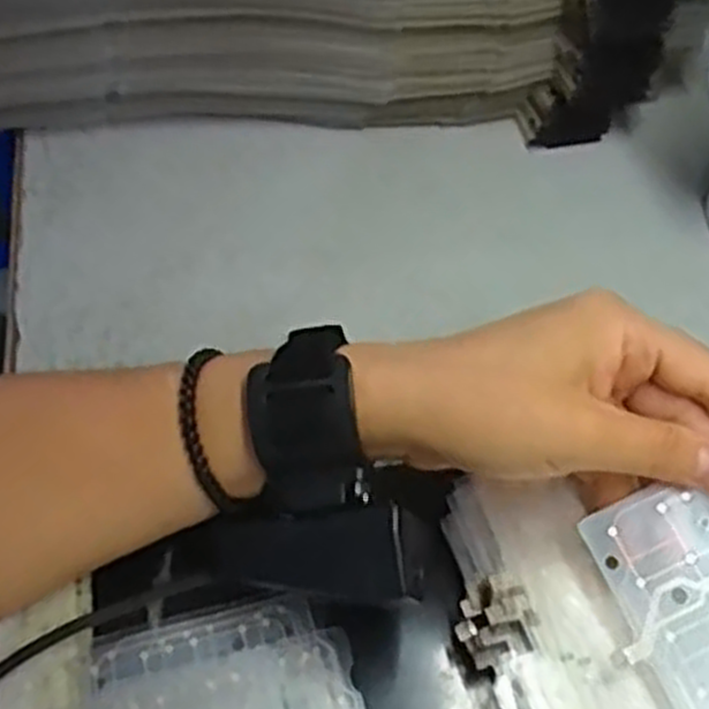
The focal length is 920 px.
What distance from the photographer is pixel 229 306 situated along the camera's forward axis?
44.1cm

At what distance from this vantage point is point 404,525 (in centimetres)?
31.2

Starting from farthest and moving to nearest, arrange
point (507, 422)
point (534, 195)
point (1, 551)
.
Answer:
1. point (534, 195)
2. point (1, 551)
3. point (507, 422)

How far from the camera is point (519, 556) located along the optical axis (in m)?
0.33

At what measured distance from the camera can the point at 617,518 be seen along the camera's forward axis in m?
0.32

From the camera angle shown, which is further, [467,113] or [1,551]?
[467,113]

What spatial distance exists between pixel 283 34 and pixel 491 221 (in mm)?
147

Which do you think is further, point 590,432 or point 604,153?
point 604,153

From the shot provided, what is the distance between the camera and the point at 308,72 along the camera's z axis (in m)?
0.49

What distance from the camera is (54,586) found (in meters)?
0.35

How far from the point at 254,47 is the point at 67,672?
0.31 meters

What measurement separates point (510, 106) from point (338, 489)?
0.933ft

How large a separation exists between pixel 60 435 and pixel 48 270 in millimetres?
164

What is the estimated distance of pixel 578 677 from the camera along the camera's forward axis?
0.31 m

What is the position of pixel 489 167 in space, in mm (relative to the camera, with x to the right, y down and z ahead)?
(75, -104, 508)

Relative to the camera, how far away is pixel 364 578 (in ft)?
1.02

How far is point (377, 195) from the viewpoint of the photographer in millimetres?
487

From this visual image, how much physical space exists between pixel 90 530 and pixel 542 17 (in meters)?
0.33

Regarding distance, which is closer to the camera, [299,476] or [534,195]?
[299,476]

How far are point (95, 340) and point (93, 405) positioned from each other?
0.373ft

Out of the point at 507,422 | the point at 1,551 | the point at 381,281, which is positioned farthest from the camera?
the point at 381,281

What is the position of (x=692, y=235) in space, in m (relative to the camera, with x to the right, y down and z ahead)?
(0.176, -0.062, 0.479)

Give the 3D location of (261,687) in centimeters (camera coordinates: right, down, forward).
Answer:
(-3.4, 12.0, 33.9)
